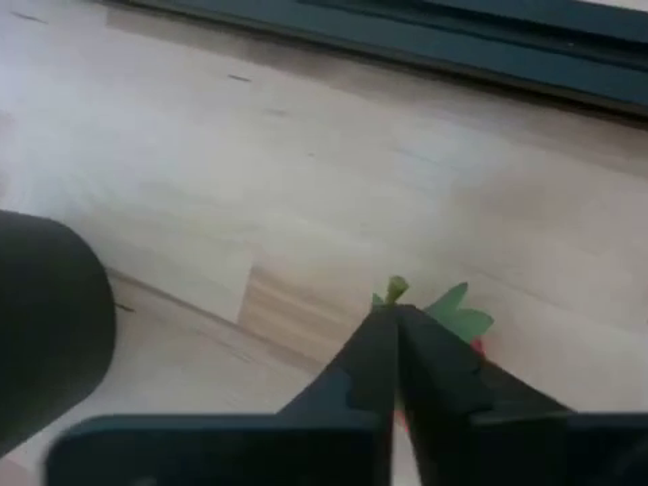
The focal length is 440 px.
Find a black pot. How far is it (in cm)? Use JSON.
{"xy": [16, 301], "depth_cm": 13.1}
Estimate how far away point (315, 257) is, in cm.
14.1
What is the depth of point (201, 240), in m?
0.154
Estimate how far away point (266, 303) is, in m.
0.147
